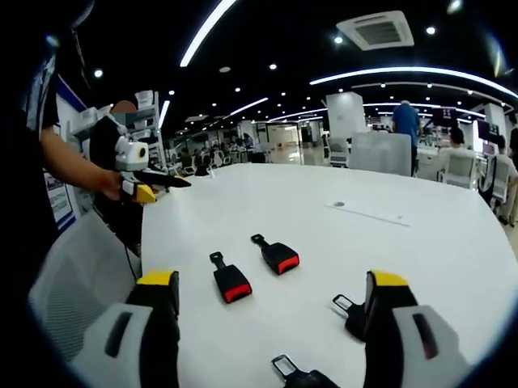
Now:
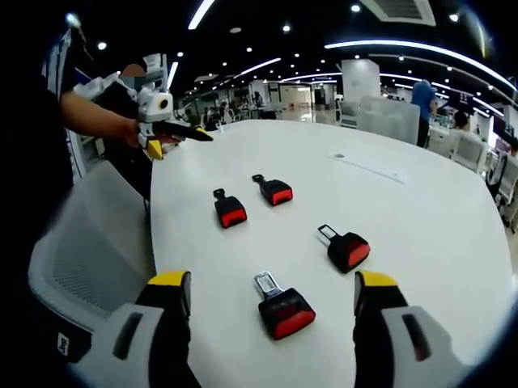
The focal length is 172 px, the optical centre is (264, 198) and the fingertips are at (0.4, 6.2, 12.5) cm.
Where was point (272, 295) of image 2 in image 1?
[294, 378]
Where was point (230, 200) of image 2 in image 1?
[230, 270]
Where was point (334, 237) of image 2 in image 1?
[351, 307]
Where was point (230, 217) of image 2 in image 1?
[233, 292]
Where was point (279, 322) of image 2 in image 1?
out of view
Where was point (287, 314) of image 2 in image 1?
out of view
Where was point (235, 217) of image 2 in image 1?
[239, 292]
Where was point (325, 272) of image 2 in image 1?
[345, 345]
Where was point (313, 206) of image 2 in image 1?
[322, 270]
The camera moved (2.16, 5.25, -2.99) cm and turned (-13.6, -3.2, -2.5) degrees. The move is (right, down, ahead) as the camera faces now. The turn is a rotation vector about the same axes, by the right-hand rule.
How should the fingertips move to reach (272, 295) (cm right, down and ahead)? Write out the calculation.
Match in image 1: (294, 378)
Lens distortion: too large to triangulate
Estimated depth ≈ 17.9 cm
Right of the camera ≈ 0.9 cm
Down from the camera ≈ 11.4 cm
From the fingertips = (right, down, depth) - fingertips = (0.9, 11.4, 17.9) - (0.4, 6.2, 12.5) = (0.5, 5.2, 5.4) cm
Between the fingers? no
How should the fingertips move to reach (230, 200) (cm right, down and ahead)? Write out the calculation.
Match in image 1: (230, 270)
Lens distortion: too large to triangulate
Estimated depth ≈ 32.4 cm
Right of the camera ≈ -6.6 cm
Down from the camera ≈ 0.4 cm
From the fingertips = (right, down, depth) - fingertips = (-6.6, 0.4, 32.4) - (0.4, 6.2, 12.5) = (-7.0, -5.8, 19.9) cm
Between the fingers? no
